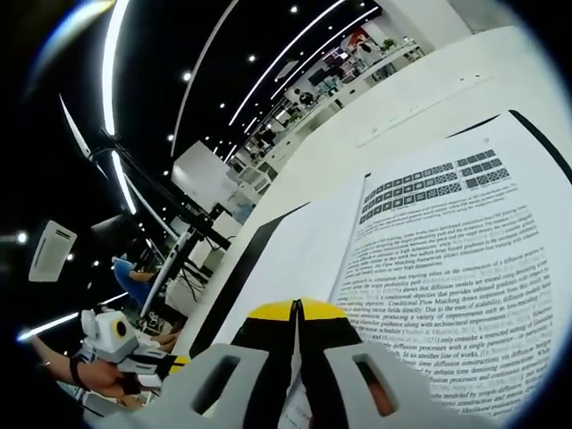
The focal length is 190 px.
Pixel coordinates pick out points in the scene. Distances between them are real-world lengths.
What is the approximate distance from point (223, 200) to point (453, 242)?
4.682m

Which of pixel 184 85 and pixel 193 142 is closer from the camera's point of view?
pixel 184 85

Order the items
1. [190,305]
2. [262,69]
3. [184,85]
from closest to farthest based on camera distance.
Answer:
[190,305] < [184,85] < [262,69]

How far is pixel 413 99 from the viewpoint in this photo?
0.255 m

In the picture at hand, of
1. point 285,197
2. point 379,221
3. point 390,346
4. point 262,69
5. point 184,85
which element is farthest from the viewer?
point 262,69

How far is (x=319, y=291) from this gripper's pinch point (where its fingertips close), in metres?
0.026

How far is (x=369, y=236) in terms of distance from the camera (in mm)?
141

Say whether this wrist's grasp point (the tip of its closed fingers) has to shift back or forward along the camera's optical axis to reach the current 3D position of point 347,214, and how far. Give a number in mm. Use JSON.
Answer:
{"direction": "forward", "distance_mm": 64}

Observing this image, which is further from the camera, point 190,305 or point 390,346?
point 190,305

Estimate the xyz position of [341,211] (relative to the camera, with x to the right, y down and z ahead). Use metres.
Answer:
(0.053, -0.009, 0.202)

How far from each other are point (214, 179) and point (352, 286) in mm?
4707

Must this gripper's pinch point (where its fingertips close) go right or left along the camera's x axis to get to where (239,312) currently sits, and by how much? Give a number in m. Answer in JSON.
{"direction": "left", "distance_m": 0.076}

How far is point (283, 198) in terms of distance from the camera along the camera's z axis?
456 millimetres

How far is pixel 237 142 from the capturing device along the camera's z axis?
16.789 ft

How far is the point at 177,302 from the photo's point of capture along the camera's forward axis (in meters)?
1.372

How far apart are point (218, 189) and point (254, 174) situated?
1597mm

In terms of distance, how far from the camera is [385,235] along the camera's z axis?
12.7cm

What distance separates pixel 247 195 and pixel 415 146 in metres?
3.565

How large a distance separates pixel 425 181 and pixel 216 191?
463.6cm

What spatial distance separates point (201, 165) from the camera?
4.228 meters

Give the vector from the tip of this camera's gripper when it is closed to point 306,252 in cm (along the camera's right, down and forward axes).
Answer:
(1.1, -2.5, 7.9)

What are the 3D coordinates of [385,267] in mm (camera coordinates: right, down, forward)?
(60, 31, 109)

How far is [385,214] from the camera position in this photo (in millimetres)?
142

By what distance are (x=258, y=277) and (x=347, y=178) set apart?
0.631 feet

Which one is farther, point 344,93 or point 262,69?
point 262,69

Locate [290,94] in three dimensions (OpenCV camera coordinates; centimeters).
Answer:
(-5.9, -380.2, 485.5)

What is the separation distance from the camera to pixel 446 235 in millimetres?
84
